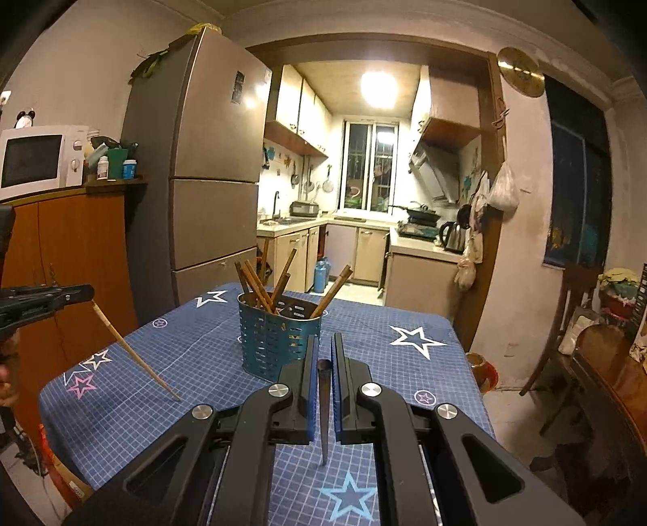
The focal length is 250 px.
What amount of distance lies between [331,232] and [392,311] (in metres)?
2.447

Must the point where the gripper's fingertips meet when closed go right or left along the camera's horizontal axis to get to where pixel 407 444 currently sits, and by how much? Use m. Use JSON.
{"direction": "right", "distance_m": 0.021}

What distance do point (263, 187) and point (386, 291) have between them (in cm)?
168.2

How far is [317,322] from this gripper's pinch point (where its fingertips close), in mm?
236

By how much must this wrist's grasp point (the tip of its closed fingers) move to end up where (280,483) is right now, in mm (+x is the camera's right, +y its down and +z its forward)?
(-50, 210, 87)

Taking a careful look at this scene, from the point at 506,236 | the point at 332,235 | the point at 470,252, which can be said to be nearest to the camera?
the point at 506,236

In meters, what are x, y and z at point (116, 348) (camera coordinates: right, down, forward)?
(-0.462, 0.162, 0.398)

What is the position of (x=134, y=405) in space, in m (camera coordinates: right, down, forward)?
(-0.305, 0.210, 0.276)

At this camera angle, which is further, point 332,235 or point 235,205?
point 332,235

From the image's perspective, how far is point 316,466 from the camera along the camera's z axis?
24.7cm

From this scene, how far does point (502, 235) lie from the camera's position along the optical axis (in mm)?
1056

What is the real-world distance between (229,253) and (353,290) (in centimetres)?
205.6

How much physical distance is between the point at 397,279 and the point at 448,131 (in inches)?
45.16

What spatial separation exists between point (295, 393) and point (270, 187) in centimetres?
278.3

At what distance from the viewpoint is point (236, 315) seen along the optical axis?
63.3 cm

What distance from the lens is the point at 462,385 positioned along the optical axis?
1.301 ft

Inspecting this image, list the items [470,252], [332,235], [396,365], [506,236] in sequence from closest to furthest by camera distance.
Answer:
1. [396,365]
2. [506,236]
3. [470,252]
4. [332,235]

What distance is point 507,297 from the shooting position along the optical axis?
3.698 feet

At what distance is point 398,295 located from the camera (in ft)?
5.256

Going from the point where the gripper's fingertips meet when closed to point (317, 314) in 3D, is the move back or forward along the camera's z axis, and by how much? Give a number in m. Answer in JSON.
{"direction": "forward", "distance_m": 0.241}

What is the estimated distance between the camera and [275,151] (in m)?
2.567

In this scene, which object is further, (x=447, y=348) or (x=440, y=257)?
(x=440, y=257)

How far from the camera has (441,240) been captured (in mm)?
1568

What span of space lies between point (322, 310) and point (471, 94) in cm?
174.3

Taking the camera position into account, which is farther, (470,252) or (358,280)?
(358,280)

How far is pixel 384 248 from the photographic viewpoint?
289.8cm

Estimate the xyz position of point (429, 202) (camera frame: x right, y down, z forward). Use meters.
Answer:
(1.395, -0.957, 2.919)
